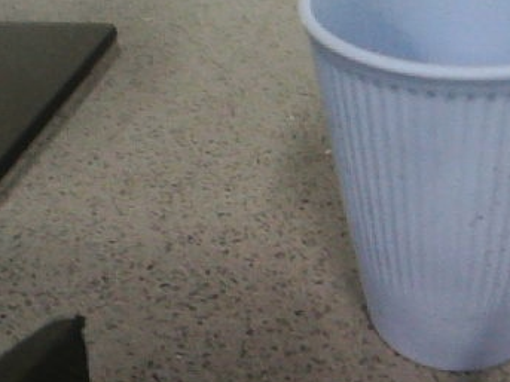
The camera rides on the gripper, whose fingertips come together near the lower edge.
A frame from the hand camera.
the light blue ribbed cup seen at column 469, row 54 left-right relation to gripper	Right.
TCP to the light blue ribbed cup seen at column 469, row 54 along tool axis	0.12 m.
wrist cam up-down from the gripper axis to the light blue ribbed cup seen at column 469, row 54	0.03 m up.
